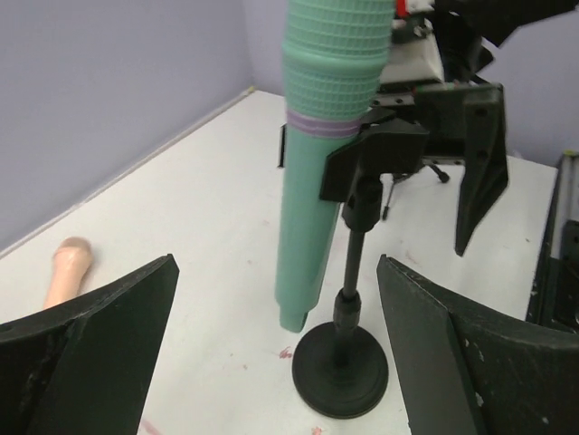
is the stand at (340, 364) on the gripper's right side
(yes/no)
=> yes
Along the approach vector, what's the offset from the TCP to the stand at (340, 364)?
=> 4.9 centimetres
